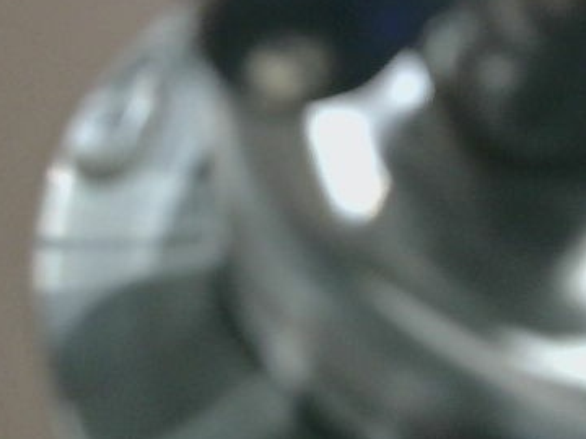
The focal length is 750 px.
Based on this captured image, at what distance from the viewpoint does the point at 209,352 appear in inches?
10.47

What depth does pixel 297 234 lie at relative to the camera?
11.44 inches

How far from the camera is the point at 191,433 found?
0.806 feet

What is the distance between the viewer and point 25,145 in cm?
34.7

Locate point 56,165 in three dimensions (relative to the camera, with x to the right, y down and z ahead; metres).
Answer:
(-0.107, -0.025, 0.339)

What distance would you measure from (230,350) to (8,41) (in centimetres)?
22.2

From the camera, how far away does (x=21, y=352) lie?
0.937 ft

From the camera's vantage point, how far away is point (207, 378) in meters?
0.26

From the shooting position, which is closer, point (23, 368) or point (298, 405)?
point (298, 405)

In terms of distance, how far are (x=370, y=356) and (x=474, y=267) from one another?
0.184 feet

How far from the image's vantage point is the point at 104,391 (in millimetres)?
259

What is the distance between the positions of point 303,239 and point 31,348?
4.38 inches

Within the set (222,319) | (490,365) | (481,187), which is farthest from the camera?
(481,187)

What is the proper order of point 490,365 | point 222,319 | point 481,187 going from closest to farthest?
point 490,365 → point 222,319 → point 481,187

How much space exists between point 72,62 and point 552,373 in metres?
0.28

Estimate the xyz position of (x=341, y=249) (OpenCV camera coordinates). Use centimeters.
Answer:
(1.8, 1.2, 28.8)

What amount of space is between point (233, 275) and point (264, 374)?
0.136 ft

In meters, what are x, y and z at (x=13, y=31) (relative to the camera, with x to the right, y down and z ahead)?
(-0.146, -0.098, 0.393)

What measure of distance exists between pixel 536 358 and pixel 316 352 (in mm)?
72

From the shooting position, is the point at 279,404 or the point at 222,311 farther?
the point at 222,311

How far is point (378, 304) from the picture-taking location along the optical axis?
0.869 feet

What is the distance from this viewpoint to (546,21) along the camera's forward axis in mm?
281

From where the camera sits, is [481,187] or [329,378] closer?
[329,378]
